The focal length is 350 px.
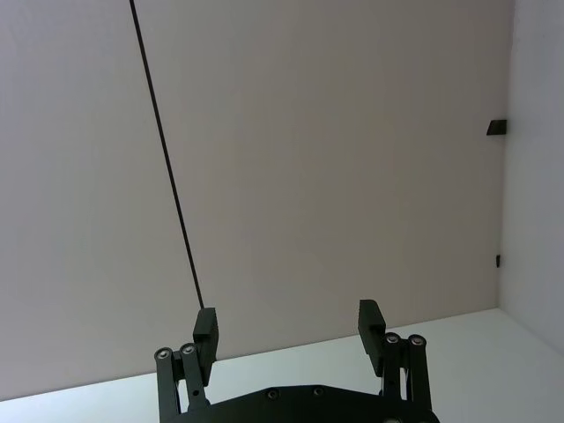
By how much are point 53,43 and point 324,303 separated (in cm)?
43.8

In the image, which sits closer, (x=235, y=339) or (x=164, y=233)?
(x=164, y=233)

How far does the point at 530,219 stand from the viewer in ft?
1.387

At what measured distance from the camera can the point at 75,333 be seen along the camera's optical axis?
1.468ft

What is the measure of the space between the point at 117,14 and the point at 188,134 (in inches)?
5.45

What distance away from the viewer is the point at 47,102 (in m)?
0.372

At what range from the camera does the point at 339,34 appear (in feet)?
1.255

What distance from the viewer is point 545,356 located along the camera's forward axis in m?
0.427

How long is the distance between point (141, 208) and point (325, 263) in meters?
0.240

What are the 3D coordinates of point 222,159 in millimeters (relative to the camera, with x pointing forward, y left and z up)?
(406, 68, 62)

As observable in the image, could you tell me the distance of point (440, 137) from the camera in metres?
0.426

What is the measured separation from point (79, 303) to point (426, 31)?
53.1 cm

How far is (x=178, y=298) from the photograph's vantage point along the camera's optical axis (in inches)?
17.66

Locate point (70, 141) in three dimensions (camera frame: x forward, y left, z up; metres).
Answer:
(0.384, 0.235, 0.079)

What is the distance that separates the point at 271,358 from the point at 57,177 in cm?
35.1

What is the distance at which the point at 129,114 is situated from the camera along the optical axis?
0.383 meters

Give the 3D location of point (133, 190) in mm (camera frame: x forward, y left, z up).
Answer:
(406, 172, 25)

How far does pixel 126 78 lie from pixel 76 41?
2.34 inches

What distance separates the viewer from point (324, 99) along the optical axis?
0.400 meters

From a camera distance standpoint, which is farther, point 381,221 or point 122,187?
point 381,221

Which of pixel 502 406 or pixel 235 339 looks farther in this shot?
pixel 235 339
